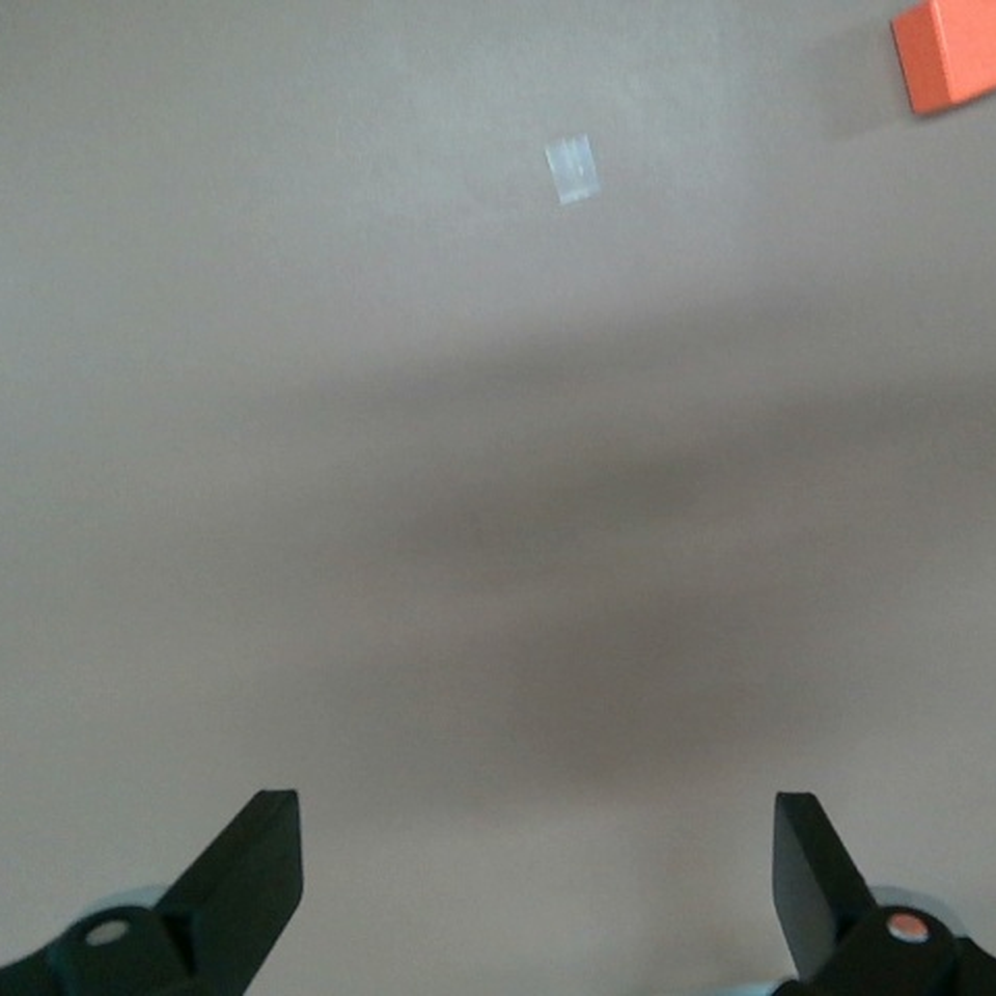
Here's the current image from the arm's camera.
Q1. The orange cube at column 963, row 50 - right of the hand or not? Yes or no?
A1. yes

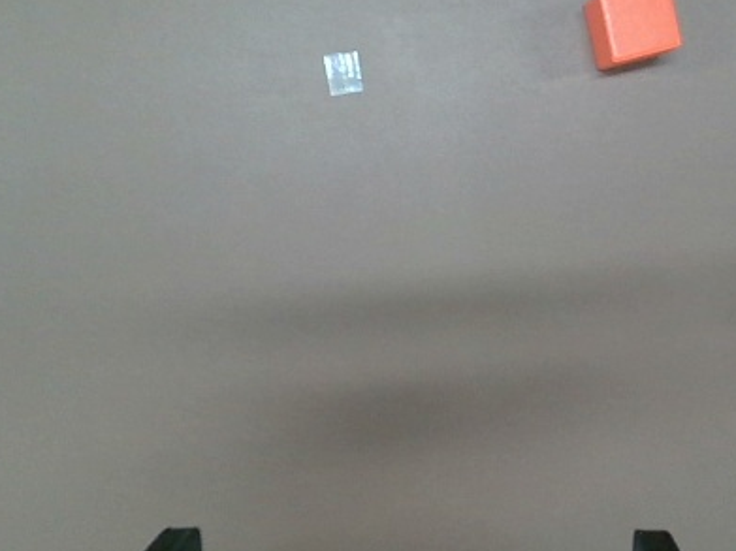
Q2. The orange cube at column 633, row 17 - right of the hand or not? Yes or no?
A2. yes

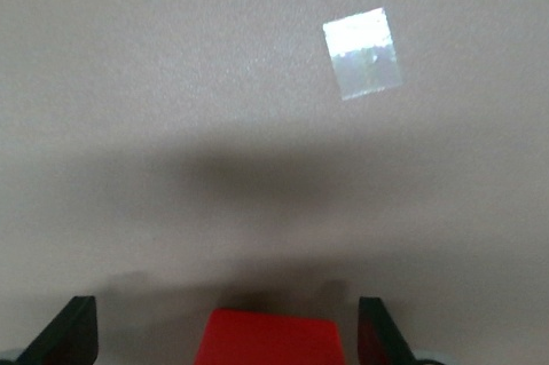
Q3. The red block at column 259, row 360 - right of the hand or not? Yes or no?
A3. yes

